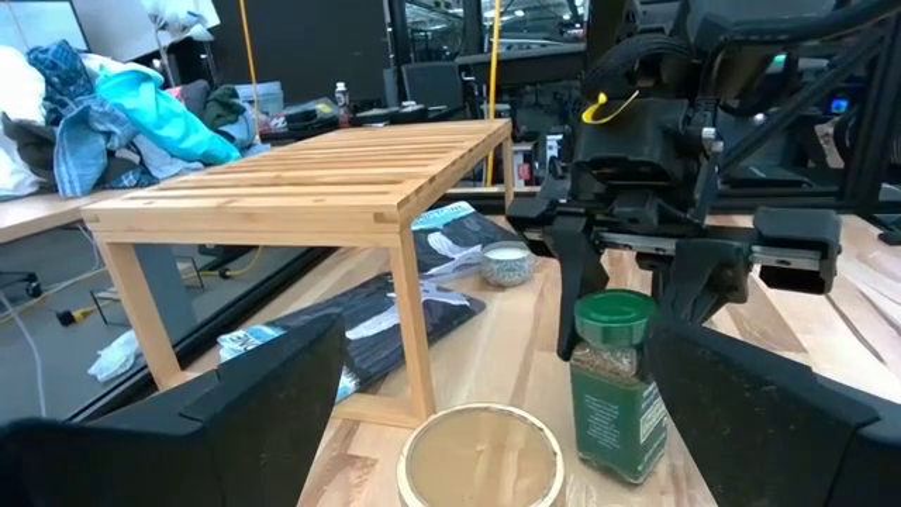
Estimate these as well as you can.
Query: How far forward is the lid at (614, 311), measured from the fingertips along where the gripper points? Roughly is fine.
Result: Approx. 12 cm.
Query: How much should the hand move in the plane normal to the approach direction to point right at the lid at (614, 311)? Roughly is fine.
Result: The gripper should go 8 cm to the right and 6 cm down.
